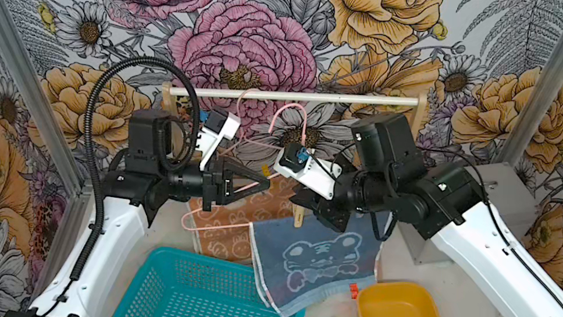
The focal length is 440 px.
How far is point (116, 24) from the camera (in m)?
0.93
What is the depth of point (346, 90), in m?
1.06
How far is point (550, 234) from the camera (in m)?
1.05
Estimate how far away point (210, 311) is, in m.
0.98
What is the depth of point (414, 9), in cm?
91.7
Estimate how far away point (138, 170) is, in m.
0.64
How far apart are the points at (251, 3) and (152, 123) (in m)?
0.45
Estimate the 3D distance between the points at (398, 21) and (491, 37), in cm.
21.5
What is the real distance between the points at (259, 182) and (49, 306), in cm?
34.6
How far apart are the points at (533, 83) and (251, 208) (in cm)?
73.3
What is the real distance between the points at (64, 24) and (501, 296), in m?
0.96
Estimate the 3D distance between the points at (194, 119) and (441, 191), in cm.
35.3
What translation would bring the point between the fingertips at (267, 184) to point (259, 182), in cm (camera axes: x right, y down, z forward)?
-1.3, -0.3, -0.7
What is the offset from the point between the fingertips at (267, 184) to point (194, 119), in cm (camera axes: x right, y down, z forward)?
-10.6, -8.9, -6.1
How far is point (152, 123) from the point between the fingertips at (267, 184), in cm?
19.8
